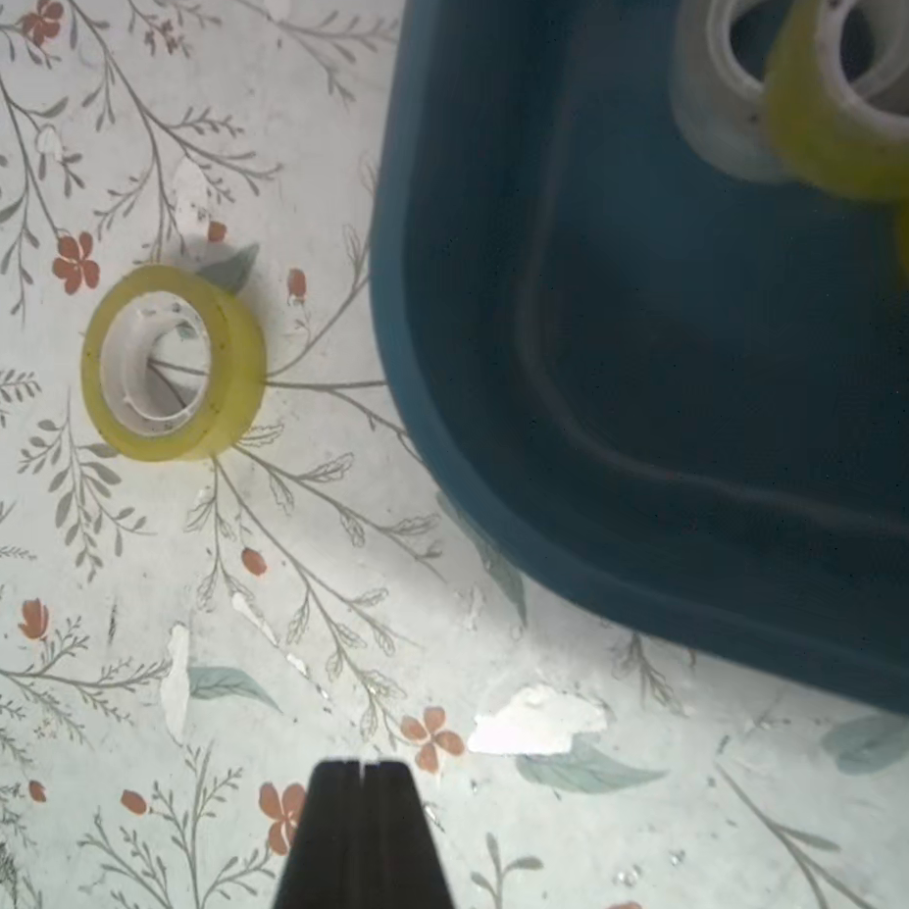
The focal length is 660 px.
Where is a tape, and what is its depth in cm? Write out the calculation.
Position in the image: (207, 413)
Opposite edges: (80, 363), (264, 363)
Apparent size = 264 − 80 = 184 px
Actual size ≈ 5.1 cm
Distance = focal length × actual size ÷ apparent size = 660 × 5.1 ÷ 184 = 18.3 cm
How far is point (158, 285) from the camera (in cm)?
17.5
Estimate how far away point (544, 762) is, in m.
0.154
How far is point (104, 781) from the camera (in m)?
0.197
